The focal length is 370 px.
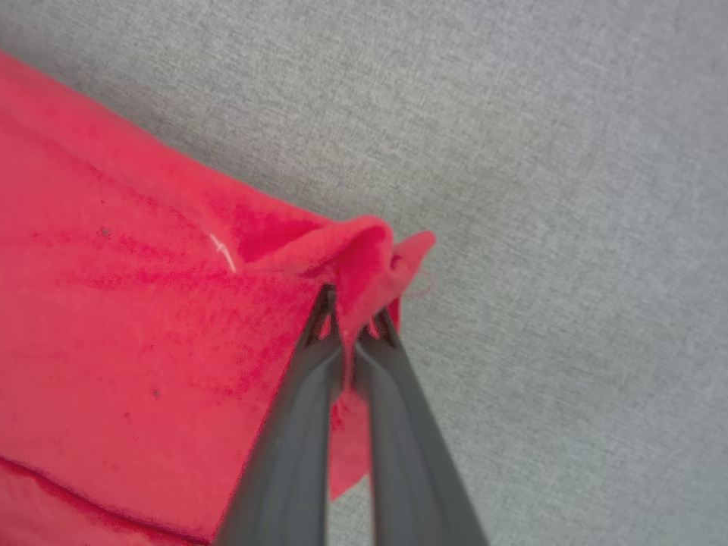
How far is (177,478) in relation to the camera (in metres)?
0.152

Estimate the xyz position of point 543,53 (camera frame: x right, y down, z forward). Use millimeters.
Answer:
(70, -87, 146)

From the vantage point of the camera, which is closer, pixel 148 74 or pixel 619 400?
pixel 148 74

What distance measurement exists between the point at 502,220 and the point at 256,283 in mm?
100

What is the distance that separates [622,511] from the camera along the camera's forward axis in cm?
17.2

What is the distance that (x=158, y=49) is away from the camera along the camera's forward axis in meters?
0.134

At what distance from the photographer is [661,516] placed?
17.4cm

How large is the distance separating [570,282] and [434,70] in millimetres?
101

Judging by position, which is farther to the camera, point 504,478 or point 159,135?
point 504,478

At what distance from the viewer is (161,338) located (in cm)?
14.6

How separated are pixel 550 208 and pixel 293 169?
10.3cm

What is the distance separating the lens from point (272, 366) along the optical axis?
0.148 m

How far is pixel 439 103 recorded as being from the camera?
0.471 ft

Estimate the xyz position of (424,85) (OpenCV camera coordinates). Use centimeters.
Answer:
(2.3, -7.3, 14.2)

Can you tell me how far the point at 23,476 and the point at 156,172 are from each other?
0.147 m

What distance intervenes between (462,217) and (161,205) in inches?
4.66

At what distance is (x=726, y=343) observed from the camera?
16.5cm

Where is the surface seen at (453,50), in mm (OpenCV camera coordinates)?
(35, -86, 143)

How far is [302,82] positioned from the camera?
0.455ft

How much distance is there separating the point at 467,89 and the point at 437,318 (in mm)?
91
